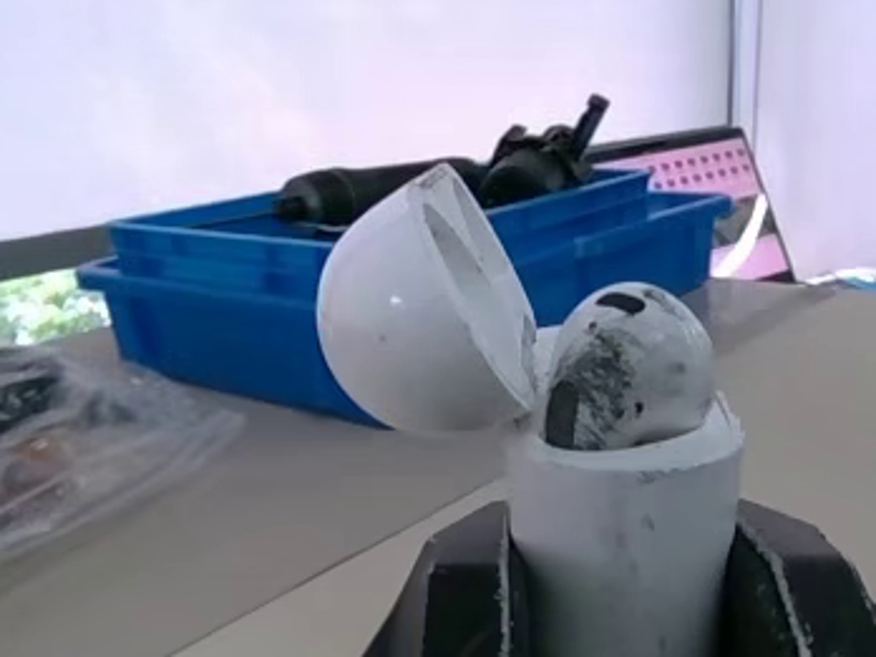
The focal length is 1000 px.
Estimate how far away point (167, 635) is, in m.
0.299
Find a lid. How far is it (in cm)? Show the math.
Pixel: (424, 318)
Endpoints: (364, 214), (481, 425)
Apparent size = sqrt((481 - 364)^2 + (425 - 214)^2) = 241 px
True size: about 1.9 cm
Distance from the camera = focal length * true size / apparent size = 1000 * 1.9 / 241 = 7.9 cm
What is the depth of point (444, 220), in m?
0.078
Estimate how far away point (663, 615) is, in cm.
8.0
